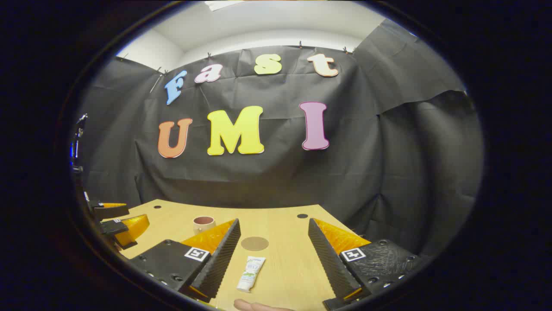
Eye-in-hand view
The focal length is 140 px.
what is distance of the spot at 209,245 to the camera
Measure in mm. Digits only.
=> 88
